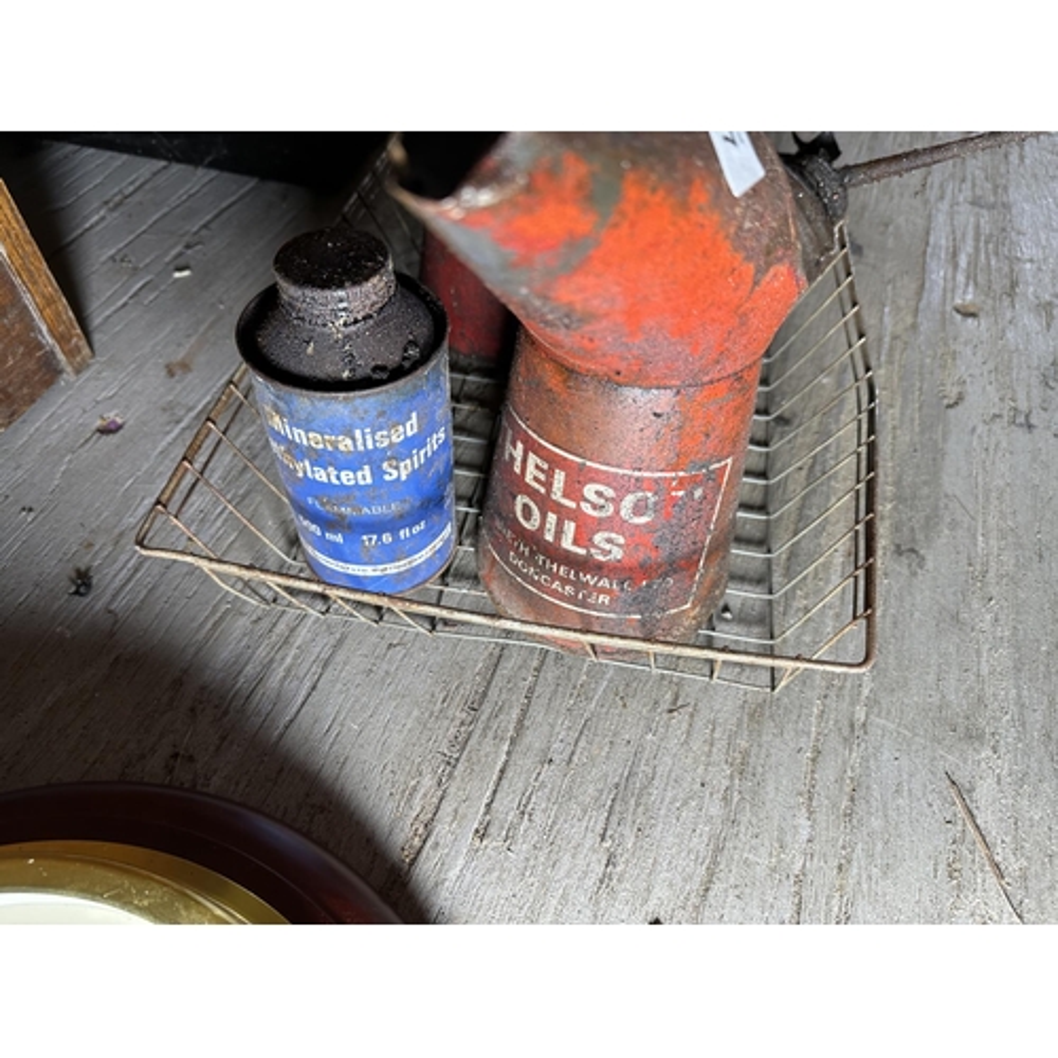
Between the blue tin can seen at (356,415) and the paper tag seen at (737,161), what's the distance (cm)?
15.6 cm.
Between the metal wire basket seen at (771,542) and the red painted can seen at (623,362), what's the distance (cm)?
19.3 cm.
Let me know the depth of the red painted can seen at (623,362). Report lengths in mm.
474 mm.
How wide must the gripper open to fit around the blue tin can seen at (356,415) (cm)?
6.4 cm.
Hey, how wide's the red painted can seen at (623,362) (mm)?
78 mm.
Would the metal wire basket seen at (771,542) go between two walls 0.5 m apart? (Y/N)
Y.
